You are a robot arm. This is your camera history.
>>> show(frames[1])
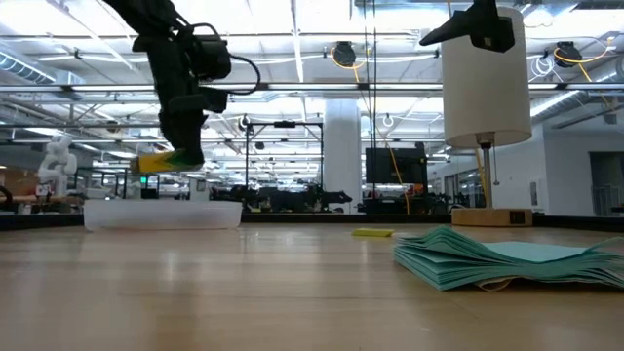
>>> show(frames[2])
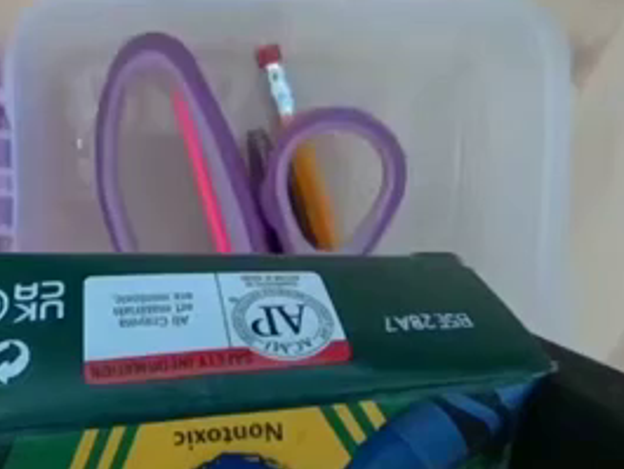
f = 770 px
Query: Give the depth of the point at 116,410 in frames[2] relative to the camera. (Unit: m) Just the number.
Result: 0.07
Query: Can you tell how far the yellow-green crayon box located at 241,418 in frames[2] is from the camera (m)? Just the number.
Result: 0.08
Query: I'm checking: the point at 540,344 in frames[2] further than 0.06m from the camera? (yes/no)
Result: Yes.
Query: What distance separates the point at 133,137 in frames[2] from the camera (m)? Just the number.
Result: 0.21
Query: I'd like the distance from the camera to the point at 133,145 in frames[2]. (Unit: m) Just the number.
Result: 0.21
